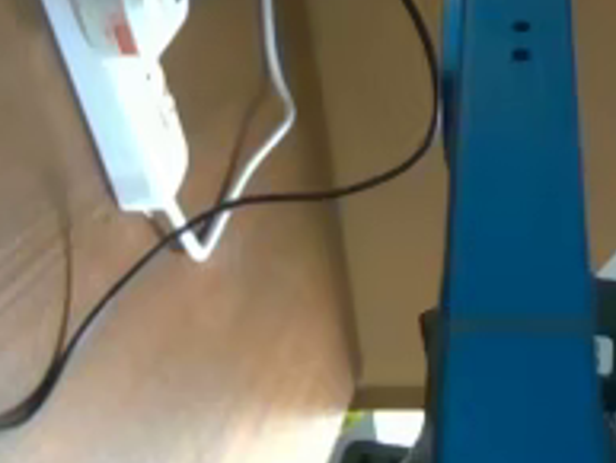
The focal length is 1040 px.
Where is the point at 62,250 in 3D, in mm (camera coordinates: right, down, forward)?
(-121, 8, 571)

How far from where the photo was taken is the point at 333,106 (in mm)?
1027

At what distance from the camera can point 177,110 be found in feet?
2.314

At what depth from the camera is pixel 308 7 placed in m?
0.991

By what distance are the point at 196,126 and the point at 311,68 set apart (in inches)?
11.05

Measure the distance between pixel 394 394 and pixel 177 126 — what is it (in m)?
0.582

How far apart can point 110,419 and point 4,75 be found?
0.202 meters

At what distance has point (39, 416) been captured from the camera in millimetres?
551

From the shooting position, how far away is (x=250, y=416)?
818mm

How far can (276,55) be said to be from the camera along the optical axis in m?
0.892

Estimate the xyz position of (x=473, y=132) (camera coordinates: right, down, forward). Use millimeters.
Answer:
(16, -10, 99)

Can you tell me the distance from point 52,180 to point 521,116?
484 mm

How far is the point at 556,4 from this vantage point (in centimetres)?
11.0

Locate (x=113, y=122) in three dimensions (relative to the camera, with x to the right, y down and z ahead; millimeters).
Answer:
(-102, -60, 593)

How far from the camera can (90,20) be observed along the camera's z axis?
21.35 inches

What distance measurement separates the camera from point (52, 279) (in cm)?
56.1
